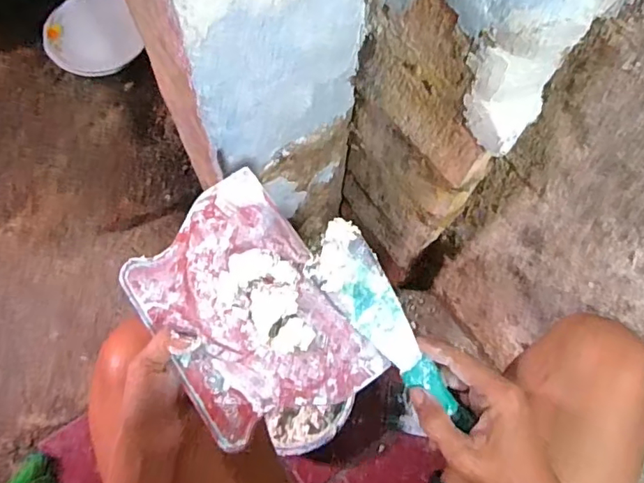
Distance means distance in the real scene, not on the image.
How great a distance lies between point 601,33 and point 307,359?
0.32 metres

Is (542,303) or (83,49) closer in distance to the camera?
(542,303)

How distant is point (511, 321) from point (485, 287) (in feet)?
0.19

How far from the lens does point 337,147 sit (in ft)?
2.37

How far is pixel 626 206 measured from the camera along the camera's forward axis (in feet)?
1.41

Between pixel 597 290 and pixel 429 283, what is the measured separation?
0.37 metres

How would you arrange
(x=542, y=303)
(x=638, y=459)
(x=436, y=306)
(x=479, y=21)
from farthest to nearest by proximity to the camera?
(x=436, y=306)
(x=542, y=303)
(x=638, y=459)
(x=479, y=21)

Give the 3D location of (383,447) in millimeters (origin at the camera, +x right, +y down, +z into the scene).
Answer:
(96, 321, 831)

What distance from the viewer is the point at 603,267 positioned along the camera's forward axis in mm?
498

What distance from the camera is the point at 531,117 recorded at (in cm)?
45.0

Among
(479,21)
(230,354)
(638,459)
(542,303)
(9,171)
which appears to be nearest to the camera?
(479,21)

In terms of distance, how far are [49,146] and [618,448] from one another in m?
1.04

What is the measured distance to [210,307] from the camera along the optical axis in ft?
1.44

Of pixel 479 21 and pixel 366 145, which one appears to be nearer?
pixel 479 21

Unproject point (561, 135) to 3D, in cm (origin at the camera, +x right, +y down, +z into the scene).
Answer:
(20.6, -9.1, 45.3)

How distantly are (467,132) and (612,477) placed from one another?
33.4 centimetres

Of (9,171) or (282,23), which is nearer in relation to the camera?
(282,23)

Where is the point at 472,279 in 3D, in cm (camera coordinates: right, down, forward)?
(21.6, 5.4, 75.7)

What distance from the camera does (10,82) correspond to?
1103 millimetres

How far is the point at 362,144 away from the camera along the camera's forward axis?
2.231 feet

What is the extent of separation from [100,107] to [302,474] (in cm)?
80.1

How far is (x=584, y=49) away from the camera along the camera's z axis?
382mm

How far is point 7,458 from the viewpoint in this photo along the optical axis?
31.69 inches
